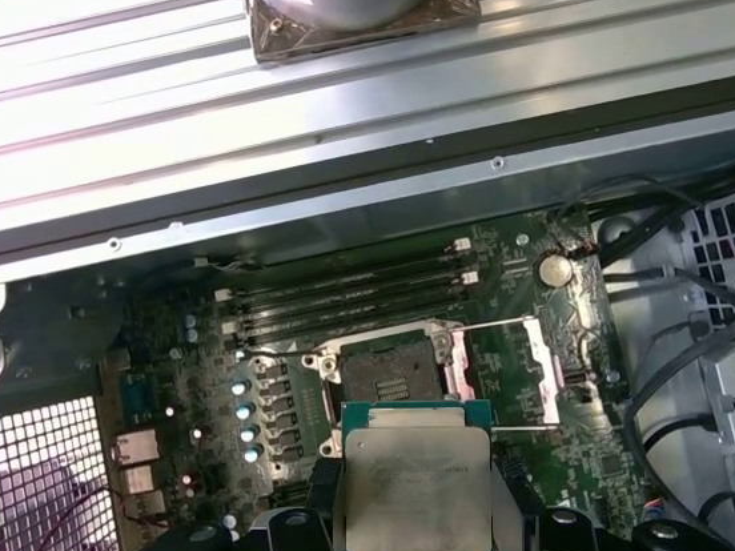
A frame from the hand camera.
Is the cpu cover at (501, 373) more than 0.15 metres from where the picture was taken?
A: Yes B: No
A
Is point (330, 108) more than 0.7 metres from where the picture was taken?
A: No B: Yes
A
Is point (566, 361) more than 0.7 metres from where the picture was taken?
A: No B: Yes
A
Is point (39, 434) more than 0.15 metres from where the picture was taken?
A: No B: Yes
B
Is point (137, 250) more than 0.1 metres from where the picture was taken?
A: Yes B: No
A
